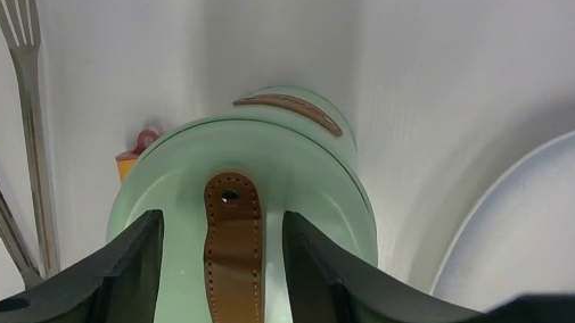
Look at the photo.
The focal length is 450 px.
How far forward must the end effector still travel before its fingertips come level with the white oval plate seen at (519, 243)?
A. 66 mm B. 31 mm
A.
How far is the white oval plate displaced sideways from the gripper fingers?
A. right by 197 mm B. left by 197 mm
A.
